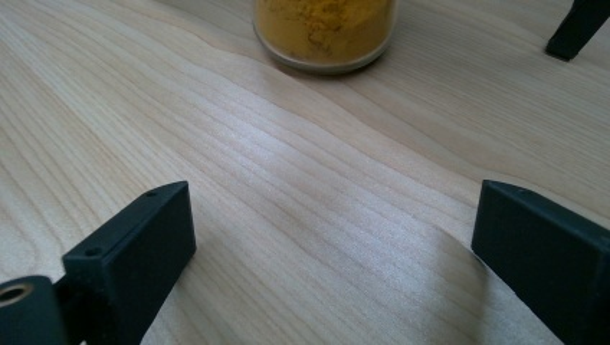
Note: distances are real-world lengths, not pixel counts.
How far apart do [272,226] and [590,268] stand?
10.6 centimetres

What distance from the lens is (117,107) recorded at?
0.589ft

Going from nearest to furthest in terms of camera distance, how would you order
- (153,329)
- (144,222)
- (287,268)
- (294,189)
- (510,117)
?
(144,222) < (153,329) < (287,268) < (294,189) < (510,117)

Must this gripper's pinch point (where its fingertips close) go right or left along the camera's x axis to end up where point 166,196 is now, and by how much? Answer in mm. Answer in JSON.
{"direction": "left", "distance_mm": 47}

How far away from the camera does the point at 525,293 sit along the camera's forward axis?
0.081 meters

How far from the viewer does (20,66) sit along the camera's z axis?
197 millimetres

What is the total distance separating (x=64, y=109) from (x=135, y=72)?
0.046 metres

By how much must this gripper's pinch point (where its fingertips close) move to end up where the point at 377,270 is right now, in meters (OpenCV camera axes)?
(0.022, 0.035, 0.017)

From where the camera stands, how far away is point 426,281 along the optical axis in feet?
0.420

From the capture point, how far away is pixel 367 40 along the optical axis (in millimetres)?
179

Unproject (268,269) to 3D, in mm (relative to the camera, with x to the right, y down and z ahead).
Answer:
(-15, 40, 129)

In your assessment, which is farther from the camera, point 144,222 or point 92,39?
point 92,39

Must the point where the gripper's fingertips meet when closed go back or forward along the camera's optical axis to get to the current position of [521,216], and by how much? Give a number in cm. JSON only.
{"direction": "back", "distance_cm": 3.2}

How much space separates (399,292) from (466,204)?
0.056 meters

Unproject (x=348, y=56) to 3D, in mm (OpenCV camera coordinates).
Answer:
(26, -68, 183)

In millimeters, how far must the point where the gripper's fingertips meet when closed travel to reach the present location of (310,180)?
42

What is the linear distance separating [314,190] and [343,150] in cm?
2.9

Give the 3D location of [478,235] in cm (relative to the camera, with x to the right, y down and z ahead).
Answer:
(5.7, 2.0, 10.1)

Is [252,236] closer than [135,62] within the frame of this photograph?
Yes

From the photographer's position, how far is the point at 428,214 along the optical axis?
144mm

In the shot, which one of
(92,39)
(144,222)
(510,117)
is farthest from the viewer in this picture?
(92,39)

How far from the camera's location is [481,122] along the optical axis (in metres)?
0.178

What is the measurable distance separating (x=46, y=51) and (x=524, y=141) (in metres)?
0.301

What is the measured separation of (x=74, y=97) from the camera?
184 millimetres

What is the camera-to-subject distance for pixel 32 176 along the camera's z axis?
0.153 meters

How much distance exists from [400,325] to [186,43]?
0.211 meters

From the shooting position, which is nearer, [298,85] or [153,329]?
[153,329]
